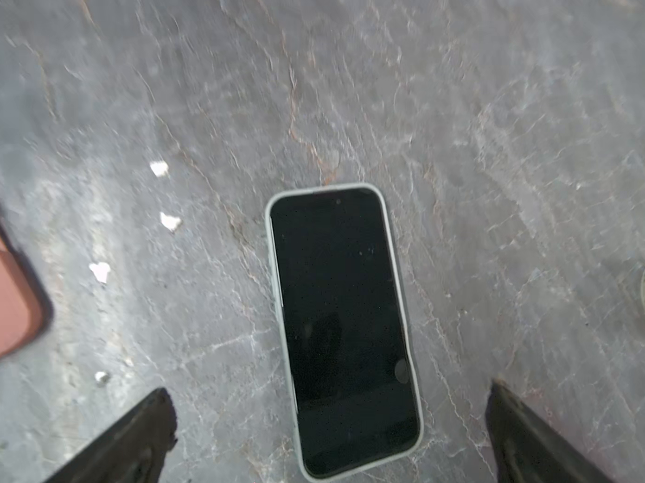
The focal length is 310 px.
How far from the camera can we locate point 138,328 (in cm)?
17.0

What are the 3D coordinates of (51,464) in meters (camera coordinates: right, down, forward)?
(-0.128, 0.099, 0.156)

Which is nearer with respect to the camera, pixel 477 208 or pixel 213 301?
pixel 213 301

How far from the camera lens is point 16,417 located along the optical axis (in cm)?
15.5

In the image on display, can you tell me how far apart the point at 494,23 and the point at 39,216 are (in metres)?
0.337

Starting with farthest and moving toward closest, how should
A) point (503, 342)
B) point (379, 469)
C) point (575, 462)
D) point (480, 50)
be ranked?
point (480, 50) → point (503, 342) → point (379, 469) → point (575, 462)

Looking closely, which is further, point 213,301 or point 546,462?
point 213,301

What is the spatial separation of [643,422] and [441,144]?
0.243 m

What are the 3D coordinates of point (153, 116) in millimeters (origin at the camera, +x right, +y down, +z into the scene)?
(-99, -69, 184)

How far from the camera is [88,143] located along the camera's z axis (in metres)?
0.175

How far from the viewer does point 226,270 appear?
18.3cm

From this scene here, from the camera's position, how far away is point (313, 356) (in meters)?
0.180

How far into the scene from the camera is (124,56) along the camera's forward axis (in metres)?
0.184

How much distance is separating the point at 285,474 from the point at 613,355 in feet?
0.809

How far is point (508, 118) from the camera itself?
23.9 cm

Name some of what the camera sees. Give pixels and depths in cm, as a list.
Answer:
- phone (345, 332): 18.5 cm

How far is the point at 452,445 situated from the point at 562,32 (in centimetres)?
32.4

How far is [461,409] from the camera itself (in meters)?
0.204
